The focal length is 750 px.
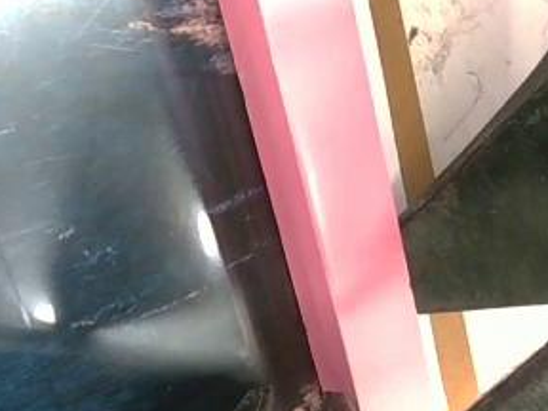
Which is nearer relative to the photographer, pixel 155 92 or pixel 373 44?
pixel 155 92

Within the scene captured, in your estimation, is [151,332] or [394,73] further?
[394,73]

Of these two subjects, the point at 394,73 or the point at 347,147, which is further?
the point at 394,73

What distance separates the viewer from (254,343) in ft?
0.515

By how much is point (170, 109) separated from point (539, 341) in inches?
5.46

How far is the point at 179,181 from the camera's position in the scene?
14.6 centimetres

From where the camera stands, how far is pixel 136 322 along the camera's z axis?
0.462ft

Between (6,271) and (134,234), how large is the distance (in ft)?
0.077

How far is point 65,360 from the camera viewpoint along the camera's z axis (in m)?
0.133

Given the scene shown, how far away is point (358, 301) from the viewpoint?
0.147 metres

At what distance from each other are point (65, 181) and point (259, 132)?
0.128 feet

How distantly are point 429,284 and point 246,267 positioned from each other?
1.70 inches

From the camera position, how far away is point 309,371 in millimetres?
165

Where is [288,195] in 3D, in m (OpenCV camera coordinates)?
(0.003, -0.002, 0.144)

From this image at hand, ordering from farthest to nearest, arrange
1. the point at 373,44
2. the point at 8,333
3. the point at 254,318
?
the point at 373,44, the point at 254,318, the point at 8,333

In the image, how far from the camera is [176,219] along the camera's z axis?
0.476 ft

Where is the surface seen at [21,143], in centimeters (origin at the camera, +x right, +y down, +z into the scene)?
(-4.1, -1.0, 12.9)

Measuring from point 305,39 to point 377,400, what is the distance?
0.072 meters

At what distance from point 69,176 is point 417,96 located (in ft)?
0.297

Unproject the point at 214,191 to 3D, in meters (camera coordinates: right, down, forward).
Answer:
(-0.012, -0.002, 0.150)

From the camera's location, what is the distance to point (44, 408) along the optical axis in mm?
131

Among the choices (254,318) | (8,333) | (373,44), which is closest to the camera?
(8,333)

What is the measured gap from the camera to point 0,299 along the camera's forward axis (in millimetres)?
127
